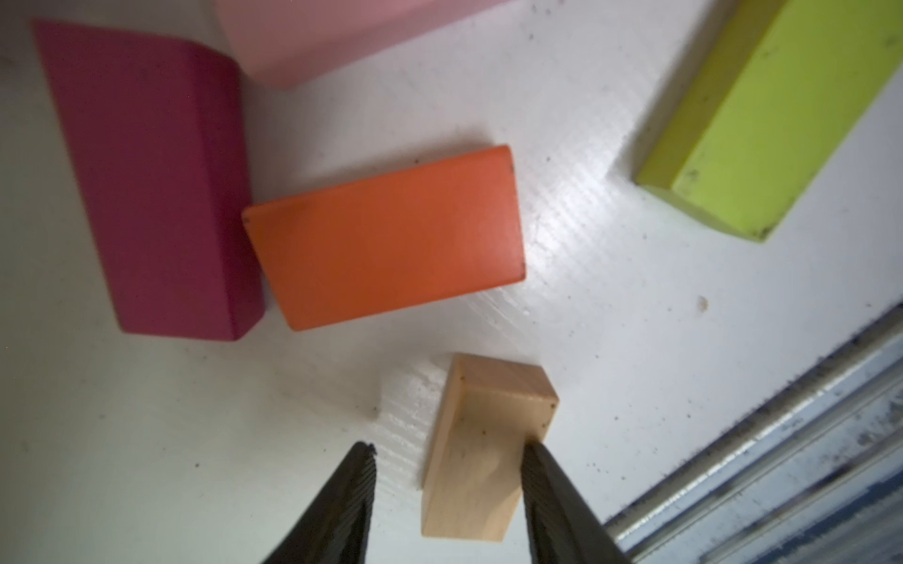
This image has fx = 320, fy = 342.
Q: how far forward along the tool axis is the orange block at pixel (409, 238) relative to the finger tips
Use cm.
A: 0.5 cm along the approach axis.
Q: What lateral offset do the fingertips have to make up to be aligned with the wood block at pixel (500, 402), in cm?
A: My estimate is 1.4 cm to the right.
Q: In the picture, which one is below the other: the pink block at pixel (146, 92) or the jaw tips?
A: In the picture, the jaw tips are below the pink block at pixel (146, 92).
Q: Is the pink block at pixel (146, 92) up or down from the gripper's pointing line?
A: In gripper coordinates, pointing straight at the pink block at pixel (146, 92) requires the gripper to move up.
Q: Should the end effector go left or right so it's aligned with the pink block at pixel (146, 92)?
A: Easy: left.
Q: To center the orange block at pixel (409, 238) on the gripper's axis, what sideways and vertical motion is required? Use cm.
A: Move 0.9 cm to the left and 6.4 cm up.
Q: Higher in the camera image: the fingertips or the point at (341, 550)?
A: In the camera image, the fingertips appear higher than the point at (341, 550).
